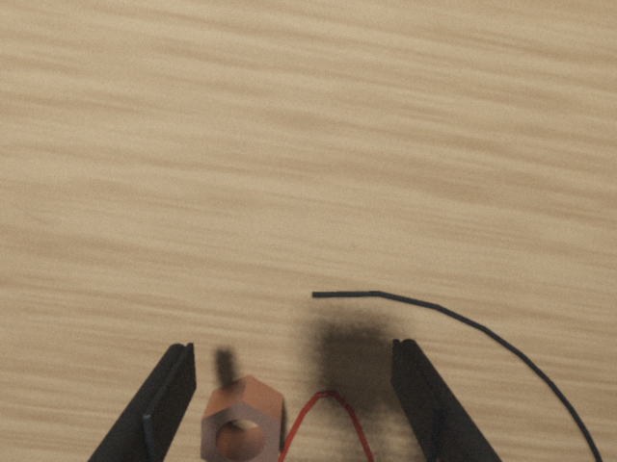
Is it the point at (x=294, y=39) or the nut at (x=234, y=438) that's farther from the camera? nut at (x=234, y=438)
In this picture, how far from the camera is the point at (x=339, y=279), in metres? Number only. 0.161
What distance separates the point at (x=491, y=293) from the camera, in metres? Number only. 0.165
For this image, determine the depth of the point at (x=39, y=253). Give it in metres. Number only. 0.154
